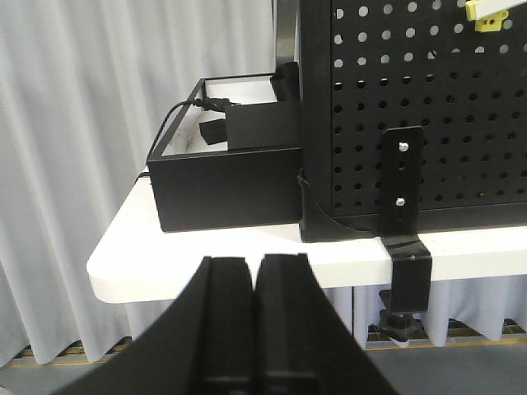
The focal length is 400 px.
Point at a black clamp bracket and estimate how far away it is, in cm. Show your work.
Location: (401, 154)
Opposite edges: (399, 128), (410, 313)
Apparent size = sqrt((410 - 399)^2 + (313 - 128)^2) = 185 px
Actual size ≈ 14.9 cm
Depth = focal length * actual size / apparent size = 400 * 14.9 / 185 = 32.2 cm
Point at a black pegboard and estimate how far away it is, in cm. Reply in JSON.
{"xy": [410, 65], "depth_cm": 28.5}
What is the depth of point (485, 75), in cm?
28.8
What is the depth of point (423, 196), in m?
0.326
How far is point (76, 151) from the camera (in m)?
1.094
